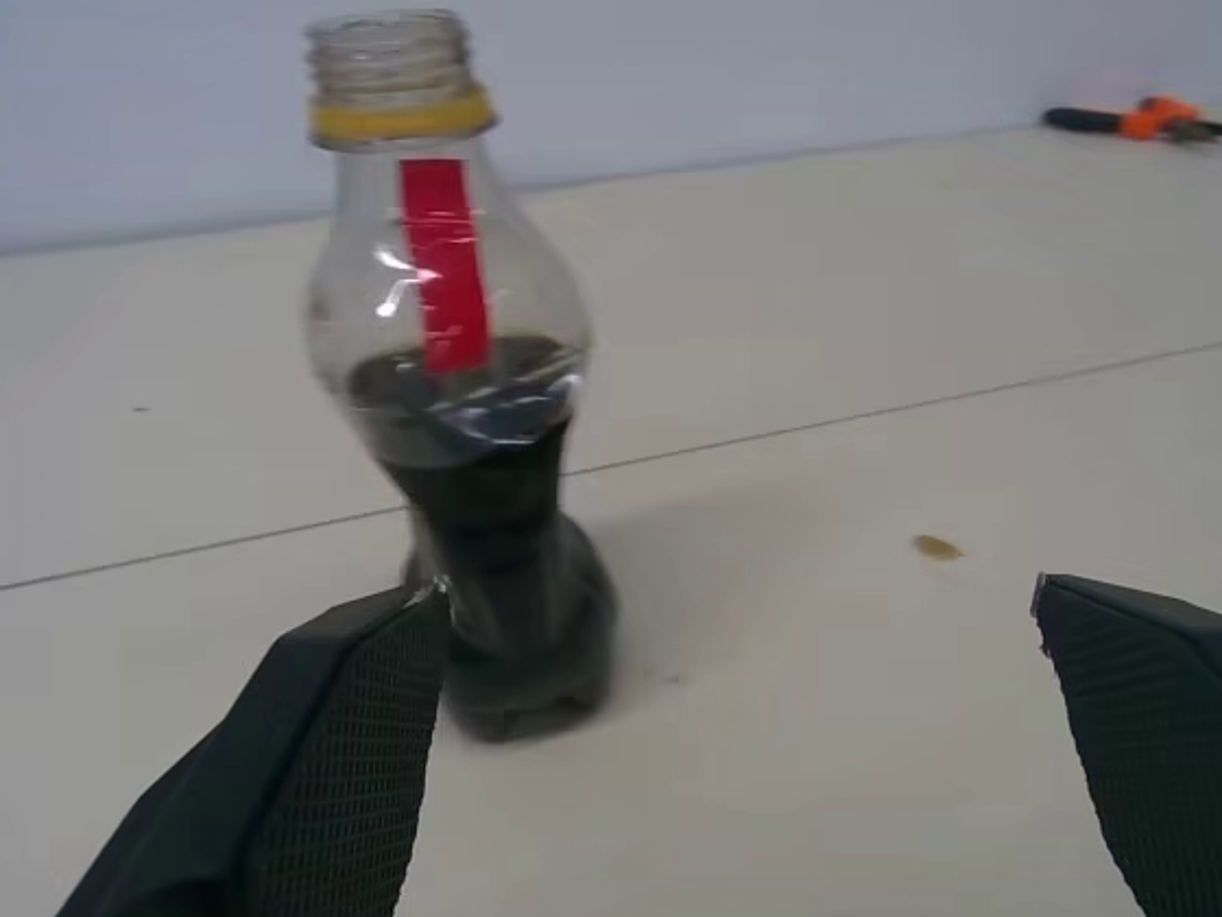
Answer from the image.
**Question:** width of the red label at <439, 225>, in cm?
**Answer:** Best guess: 1.1 centimetres.

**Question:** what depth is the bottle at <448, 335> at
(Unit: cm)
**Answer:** It's roughly 15.1 centimetres from the lens.

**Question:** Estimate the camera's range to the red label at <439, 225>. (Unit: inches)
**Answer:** About 5.8 inches from the camera.

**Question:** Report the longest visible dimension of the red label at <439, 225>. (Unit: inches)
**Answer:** Somewhere around 1.4 inches.

